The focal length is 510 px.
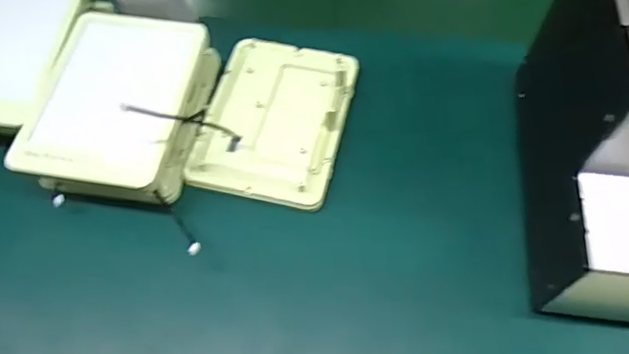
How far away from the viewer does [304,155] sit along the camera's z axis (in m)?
0.358

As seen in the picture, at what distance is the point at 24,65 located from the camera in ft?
1.505

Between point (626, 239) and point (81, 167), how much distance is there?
31.1 centimetres

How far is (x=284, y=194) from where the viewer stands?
1.132 feet

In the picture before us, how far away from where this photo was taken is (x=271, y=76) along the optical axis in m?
0.393

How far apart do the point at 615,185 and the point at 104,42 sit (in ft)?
1.128

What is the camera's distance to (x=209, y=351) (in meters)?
0.308

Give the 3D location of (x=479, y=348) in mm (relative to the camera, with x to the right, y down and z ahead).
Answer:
(102, 106, 317)

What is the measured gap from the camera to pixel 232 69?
398 millimetres

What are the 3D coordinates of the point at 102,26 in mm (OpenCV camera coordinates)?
(-157, -111, 380)

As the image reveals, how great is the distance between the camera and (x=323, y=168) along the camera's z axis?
35.7cm

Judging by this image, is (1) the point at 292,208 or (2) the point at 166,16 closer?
(1) the point at 292,208

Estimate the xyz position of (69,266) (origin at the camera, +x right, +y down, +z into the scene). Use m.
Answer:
(-0.157, 0.058, 0.330)

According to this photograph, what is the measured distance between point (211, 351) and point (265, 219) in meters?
0.089

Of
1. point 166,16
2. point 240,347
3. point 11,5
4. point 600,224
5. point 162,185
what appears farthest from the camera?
point 11,5

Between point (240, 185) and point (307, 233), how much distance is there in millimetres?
57

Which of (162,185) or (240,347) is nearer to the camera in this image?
(240,347)

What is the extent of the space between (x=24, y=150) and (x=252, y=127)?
148 mm

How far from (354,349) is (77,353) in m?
0.164

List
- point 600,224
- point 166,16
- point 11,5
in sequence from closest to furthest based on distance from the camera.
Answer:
1. point 600,224
2. point 166,16
3. point 11,5

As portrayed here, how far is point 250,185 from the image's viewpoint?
35.2 cm

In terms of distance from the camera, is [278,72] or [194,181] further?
[278,72]

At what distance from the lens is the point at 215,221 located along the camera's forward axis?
34.7cm
